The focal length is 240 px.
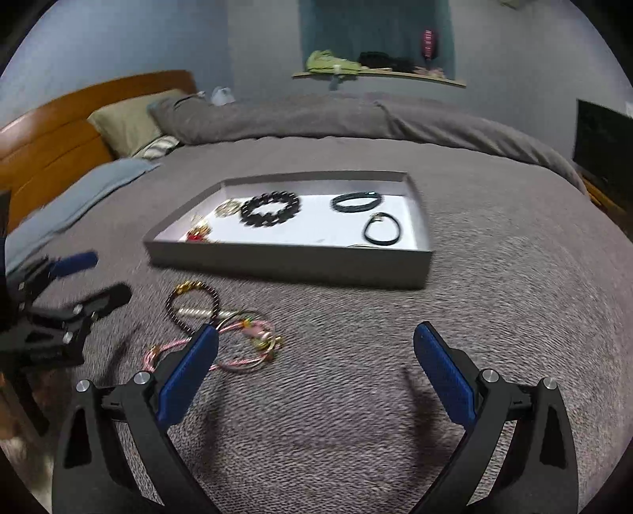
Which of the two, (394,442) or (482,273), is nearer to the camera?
(394,442)

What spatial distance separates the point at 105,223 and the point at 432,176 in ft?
2.23

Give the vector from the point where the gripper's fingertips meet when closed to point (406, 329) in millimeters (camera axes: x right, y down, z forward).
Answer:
(59, 9, 16)

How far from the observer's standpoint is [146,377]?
0.06m

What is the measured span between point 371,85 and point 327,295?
2.33m

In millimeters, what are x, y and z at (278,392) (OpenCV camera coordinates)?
(-19, 74, 120)

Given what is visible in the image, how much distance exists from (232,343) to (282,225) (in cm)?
16.7

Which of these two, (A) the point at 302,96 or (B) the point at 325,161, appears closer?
(B) the point at 325,161

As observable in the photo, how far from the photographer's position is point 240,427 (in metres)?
0.10

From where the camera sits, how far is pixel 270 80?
6.182ft

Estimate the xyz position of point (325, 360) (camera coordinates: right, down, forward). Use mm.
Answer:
(7, 60, 135)

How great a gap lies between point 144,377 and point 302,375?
89mm

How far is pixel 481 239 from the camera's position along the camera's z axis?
0.707ft

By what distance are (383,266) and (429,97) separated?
2.35 metres

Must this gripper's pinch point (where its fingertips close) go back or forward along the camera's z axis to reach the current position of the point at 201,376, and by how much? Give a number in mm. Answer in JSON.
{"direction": "back", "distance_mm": 43}

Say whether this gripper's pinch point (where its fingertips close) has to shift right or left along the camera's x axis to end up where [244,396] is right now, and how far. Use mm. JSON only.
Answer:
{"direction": "left", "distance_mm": 40}

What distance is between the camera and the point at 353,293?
0.585 feet

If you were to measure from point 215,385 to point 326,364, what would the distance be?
0.225 ft

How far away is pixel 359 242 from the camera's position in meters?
0.24

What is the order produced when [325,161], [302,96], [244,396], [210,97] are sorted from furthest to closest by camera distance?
[210,97], [302,96], [325,161], [244,396]

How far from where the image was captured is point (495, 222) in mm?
245

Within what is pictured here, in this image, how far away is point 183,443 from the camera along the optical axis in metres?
0.10

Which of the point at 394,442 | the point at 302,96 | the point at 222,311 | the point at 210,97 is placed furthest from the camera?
the point at 210,97

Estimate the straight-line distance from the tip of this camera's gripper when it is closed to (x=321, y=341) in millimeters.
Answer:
24

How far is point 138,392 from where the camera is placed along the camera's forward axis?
0.05 meters

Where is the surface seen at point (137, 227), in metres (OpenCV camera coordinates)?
(-0.308, -0.055, 0.342)

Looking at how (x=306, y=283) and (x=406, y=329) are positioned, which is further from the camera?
(x=306, y=283)
